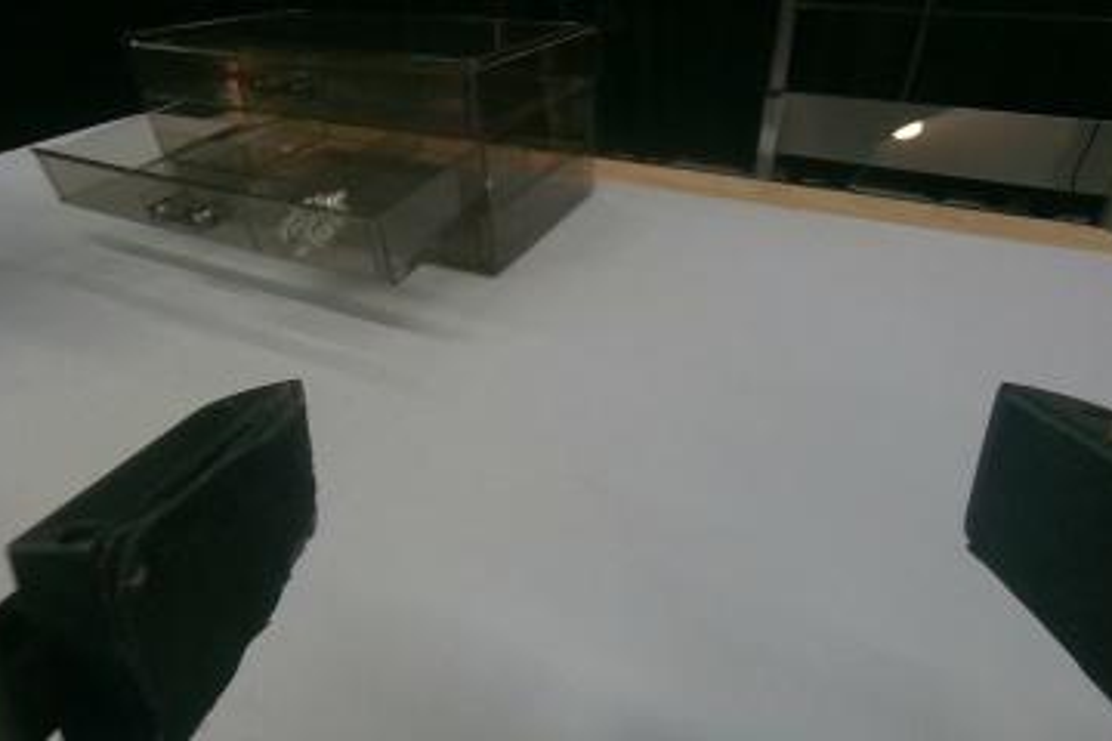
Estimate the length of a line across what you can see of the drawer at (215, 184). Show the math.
Real size ~ 22.2 cm
Edge pixels: (43, 163), (469, 216)
Apparent size = sqrt((469 - 43)**2 + (216 - 163)**2) = 429 px
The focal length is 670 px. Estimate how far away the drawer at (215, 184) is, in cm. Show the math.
Depth = focal length * real size / apparent size = 670 * 22.2 / 429 = 34.7 cm
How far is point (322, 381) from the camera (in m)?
0.279
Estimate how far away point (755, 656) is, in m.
0.176
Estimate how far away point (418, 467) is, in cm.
23.6
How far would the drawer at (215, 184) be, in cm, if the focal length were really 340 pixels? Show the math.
Depth = focal length * real size / apparent size = 340 * 22.2 / 429 = 17.6 cm
